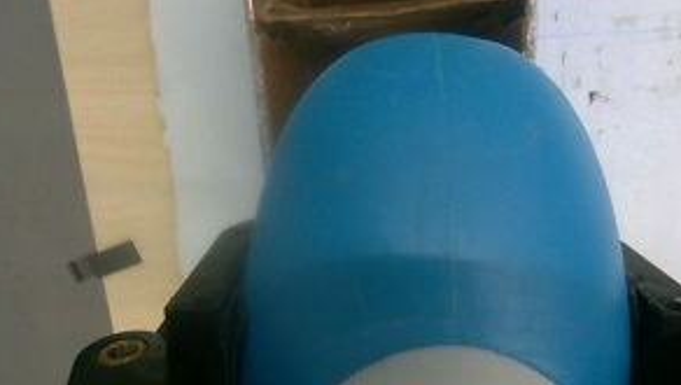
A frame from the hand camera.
Operator: Can you see the blue bottle? Answer yes or no.
Robot: Yes.
Operator: which of point (292, 61) and point (437, 162) does the camera see from farther away
Robot: point (292, 61)
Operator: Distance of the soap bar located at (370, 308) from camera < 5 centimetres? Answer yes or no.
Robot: Soap bar not found.
Operator: Please report the distance between the lens and point (630, 33). Measure in centimetres. Just the number.
Robot: 33
